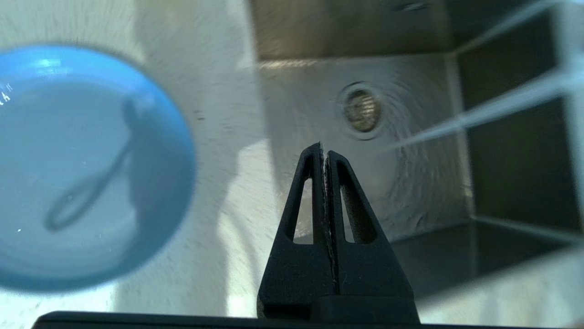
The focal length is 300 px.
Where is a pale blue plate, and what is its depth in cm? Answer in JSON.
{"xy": [86, 168], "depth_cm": 25.0}
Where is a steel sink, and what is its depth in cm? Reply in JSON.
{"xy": [456, 183], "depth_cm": 66.7}
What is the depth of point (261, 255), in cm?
29.8
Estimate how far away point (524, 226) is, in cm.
56.2
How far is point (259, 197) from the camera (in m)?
0.30
